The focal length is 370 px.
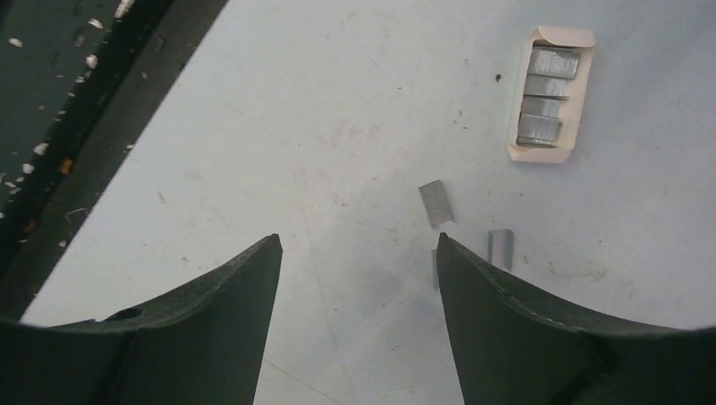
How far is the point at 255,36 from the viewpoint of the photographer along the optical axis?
0.181 m

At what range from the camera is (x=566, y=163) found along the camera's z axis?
210 millimetres

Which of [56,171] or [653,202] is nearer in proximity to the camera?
[56,171]

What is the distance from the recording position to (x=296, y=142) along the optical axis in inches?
7.71

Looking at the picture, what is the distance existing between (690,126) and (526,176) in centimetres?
10.0

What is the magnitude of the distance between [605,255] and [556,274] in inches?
1.30

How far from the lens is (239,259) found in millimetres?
114

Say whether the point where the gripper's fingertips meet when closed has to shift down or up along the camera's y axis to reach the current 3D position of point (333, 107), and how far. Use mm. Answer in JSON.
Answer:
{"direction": "up", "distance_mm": 67}

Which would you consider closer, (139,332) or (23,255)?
(139,332)

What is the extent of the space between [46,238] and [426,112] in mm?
234

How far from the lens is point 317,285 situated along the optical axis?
22.0cm

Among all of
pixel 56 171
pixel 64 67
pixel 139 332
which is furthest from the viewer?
pixel 56 171

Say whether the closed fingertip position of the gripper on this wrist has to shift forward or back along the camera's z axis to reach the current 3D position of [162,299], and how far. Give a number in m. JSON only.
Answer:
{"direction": "back", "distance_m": 0.066}

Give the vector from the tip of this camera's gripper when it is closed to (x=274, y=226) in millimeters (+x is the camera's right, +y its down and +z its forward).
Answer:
(-48, -3, 58)

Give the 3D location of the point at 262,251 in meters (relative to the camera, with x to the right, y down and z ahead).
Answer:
(-0.033, 0.016, 0.120)

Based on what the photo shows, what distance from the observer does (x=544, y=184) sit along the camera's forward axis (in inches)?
8.36

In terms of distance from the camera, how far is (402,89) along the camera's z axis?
192mm

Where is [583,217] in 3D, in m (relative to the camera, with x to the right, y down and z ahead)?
(0.136, 0.009, 0.220)

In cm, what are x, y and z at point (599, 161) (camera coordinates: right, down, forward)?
(14.0, -2.4, 21.1)

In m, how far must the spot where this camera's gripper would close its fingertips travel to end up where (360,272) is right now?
0.074

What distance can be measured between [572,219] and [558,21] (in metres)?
0.113

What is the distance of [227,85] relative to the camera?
0.609ft

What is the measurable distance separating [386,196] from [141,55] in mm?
148

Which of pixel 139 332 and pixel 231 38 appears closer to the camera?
pixel 139 332

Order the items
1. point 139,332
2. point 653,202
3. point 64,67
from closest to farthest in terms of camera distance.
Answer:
point 139,332 → point 64,67 → point 653,202

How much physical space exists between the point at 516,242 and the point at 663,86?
11.8 cm

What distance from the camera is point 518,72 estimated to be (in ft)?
0.637
